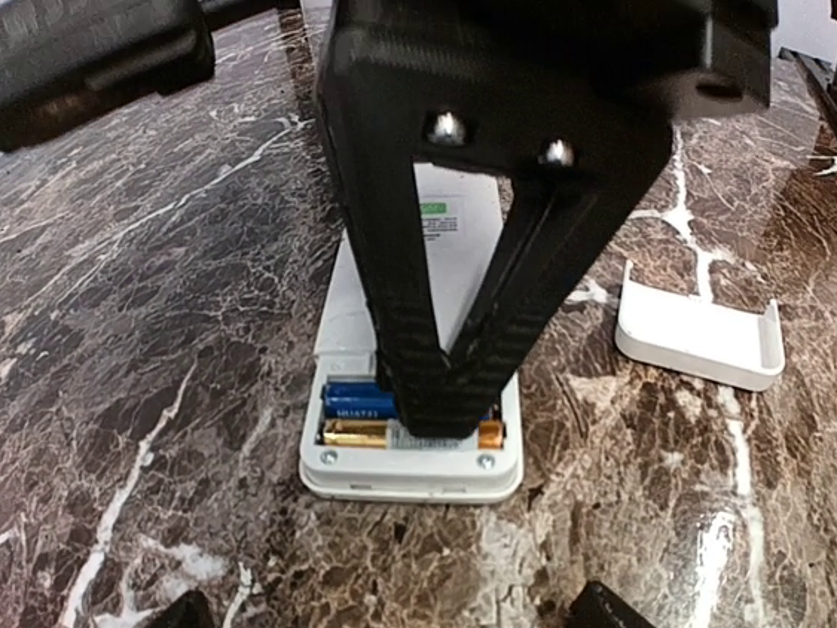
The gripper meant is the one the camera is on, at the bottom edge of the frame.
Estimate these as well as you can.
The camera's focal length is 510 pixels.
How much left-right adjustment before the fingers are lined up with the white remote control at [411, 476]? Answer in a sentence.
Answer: Centering the tool tip on the white remote control at [411, 476] calls for a sideways translation of 0.004 m to the right.
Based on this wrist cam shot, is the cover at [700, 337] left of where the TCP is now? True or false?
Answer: false
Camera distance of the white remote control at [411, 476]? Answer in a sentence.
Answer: The white remote control at [411, 476] is at a depth of 0.111 m.
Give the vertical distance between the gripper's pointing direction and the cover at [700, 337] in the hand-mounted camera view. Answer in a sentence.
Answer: In the wrist view, the vertical jog that puts the tool tip in line with the cover at [700, 337] is 0.033 m up.
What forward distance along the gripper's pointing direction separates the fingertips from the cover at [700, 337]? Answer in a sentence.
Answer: Looking down the gripper's axis, the fingertips are behind the cover at [700, 337] by 0.067 m.
